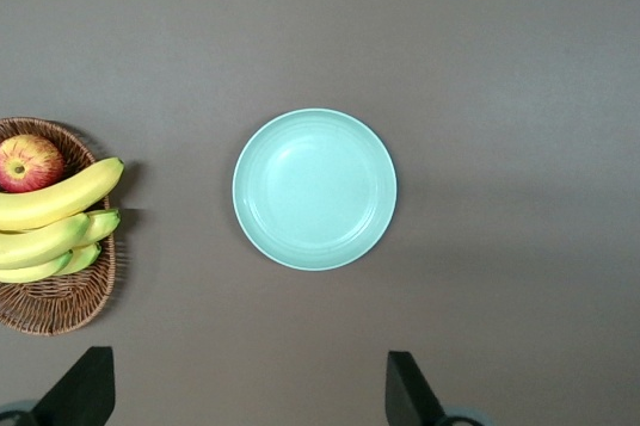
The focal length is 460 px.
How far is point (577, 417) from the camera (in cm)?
61.4
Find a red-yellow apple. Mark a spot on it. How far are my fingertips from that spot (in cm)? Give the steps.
Where the fingertips would meet: at (251, 376), depth ≈ 16.4 cm
Red-yellow apple: at (26, 164), depth ≈ 52.8 cm
Forward = object depth - fingertip depth = 52.8 - 16.4 = 36.4 cm
Right of the fingertips ≈ -28.1 cm
Down from the fingertips ≈ -10.6 cm
Distance = sqrt(forward^2 + right^2 + down^2) = sqrt(36.4^2 + (-28.1)^2 + (-10.6)^2) = 47.2 cm
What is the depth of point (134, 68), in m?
0.573
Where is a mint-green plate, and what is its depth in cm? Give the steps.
Pixel: (315, 176)
Opposite edges: (233, 189), (395, 189)
Apparent span = 395 - 233 = 162 px
Real span ≈ 19.8 cm
Depth = focal length * real span / apparent span = 460 * 19.8 / 162 = 56.2 cm
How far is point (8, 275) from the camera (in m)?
0.525
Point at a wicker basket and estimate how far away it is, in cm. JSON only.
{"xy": [57, 304], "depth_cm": 61.2}
